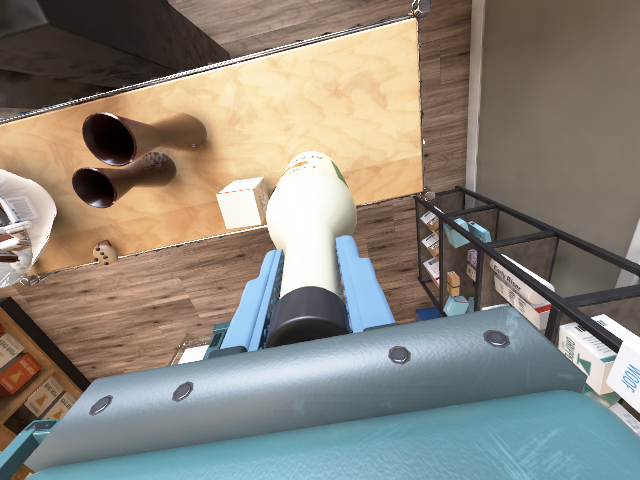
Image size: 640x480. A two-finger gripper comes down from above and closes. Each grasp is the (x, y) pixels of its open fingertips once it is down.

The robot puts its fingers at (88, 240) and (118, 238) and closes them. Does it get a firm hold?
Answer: No

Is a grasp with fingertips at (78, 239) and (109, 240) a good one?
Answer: No

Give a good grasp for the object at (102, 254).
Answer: [[95, 237], [118, 264]]

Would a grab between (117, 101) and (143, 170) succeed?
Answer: Yes

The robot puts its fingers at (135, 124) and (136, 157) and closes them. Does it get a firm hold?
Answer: No

